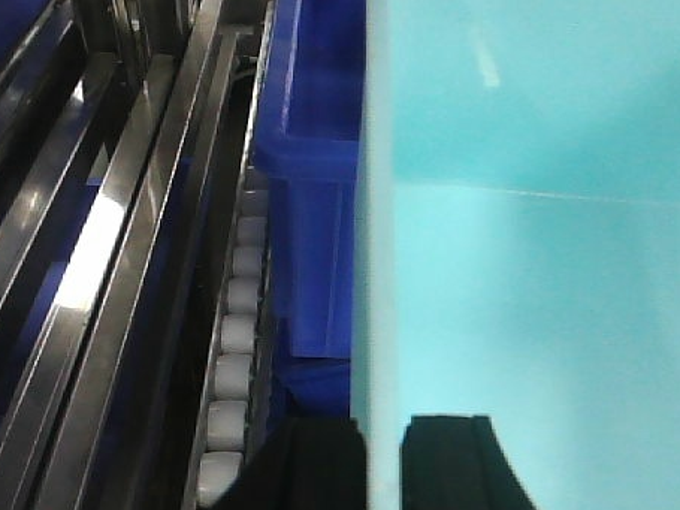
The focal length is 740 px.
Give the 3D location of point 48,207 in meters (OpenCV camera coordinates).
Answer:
(-0.235, -0.039, 0.610)

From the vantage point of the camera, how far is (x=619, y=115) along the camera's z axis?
22.7cm

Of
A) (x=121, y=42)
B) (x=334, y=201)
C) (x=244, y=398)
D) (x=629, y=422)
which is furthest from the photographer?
(x=121, y=42)

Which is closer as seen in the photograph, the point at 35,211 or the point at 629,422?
the point at 629,422

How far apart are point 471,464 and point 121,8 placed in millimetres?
763

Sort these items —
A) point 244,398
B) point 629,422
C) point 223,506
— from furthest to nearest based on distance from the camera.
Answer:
point 244,398
point 629,422
point 223,506

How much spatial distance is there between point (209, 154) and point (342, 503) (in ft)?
2.01

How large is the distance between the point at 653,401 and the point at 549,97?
0.323ft

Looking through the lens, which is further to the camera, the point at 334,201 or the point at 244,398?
the point at 244,398

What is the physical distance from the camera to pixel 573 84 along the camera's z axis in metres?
0.23

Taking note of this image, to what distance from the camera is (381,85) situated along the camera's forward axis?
6.16 inches

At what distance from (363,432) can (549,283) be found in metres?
0.14

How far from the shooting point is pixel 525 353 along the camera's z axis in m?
0.22

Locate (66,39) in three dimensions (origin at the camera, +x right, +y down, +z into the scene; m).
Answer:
(-0.281, -0.222, 0.777)

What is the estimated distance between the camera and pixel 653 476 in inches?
8.20

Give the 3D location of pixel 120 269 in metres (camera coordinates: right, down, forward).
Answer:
(-0.150, 0.010, 0.512)

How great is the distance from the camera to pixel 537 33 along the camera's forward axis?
0.757ft

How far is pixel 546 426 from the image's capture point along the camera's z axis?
213mm

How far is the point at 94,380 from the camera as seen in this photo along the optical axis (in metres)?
0.44

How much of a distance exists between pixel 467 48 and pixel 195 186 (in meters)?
0.43

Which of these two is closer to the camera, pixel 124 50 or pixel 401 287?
pixel 401 287

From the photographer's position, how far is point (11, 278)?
544mm

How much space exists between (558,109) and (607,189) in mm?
31
